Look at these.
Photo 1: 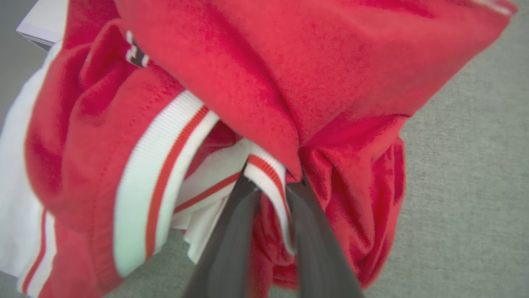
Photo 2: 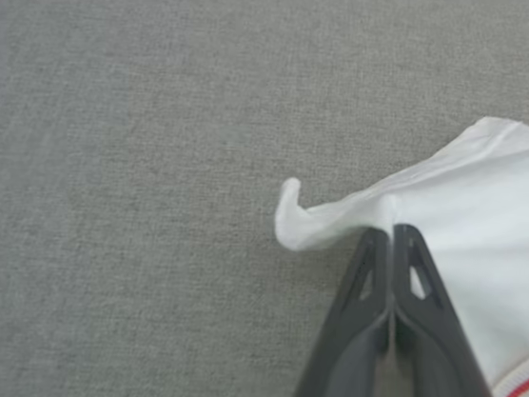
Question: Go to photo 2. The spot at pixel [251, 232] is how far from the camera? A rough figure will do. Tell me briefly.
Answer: Roughly 0.19 m.

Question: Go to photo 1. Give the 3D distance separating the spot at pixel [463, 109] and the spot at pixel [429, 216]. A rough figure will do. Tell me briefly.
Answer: 0.07 m

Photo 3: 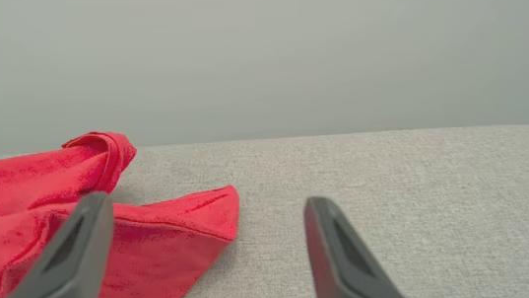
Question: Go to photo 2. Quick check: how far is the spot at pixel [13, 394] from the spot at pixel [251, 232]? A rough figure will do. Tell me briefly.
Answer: Roughly 0.09 m.

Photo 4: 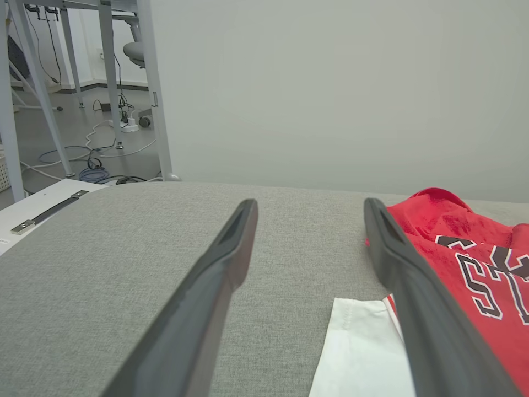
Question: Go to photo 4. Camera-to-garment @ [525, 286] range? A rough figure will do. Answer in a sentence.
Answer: Its depth is about 0.24 m.

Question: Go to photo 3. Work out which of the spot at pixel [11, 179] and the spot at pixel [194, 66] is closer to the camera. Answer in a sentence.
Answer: The spot at pixel [11, 179] is nearer the lens.

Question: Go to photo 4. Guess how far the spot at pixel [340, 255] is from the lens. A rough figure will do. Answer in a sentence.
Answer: It's roughly 0.31 m from the lens.

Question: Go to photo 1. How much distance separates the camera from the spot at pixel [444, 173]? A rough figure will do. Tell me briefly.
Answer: Estimated at 0.11 m.

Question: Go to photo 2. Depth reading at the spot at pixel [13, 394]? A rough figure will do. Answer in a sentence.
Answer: It's about 0.17 m away.

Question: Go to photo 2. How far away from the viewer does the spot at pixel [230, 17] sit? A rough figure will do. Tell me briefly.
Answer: About 0.25 m from the camera.

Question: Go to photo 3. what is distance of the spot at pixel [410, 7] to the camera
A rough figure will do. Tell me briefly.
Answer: Roughly 0.59 m.

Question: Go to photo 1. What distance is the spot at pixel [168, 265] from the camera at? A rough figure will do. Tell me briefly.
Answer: 0.10 m or so.

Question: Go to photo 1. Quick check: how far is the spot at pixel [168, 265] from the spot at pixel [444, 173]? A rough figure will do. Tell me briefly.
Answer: Estimated: 0.16 m.

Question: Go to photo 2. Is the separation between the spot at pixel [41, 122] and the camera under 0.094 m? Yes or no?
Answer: No

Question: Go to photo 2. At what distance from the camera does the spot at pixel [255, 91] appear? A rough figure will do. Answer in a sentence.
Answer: The depth is 0.22 m.

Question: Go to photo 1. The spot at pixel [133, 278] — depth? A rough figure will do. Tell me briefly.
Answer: Maybe 0.10 m.

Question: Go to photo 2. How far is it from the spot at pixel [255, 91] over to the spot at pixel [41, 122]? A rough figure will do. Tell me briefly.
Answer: About 0.09 m apart.

